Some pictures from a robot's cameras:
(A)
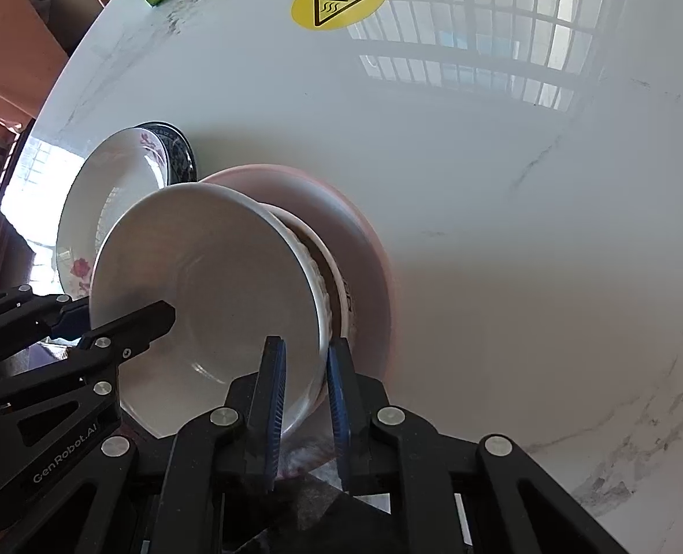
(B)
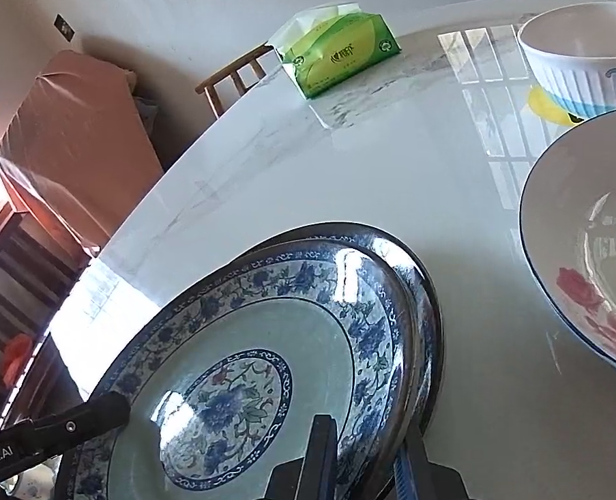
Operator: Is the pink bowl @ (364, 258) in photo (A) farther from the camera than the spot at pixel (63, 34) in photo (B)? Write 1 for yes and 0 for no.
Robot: 0
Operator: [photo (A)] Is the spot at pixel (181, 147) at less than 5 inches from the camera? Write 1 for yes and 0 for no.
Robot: 0
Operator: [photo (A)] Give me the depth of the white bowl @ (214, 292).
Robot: 6.4 inches
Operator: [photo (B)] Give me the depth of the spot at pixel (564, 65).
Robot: 7.0 inches
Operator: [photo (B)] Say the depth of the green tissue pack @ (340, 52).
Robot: 18.1 inches
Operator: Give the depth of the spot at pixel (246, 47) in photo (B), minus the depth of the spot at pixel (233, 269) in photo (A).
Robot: 56.1 inches
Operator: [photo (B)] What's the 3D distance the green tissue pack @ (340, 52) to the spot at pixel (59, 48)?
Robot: 108.0 inches
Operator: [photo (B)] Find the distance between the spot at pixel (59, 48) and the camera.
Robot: 88.2 inches
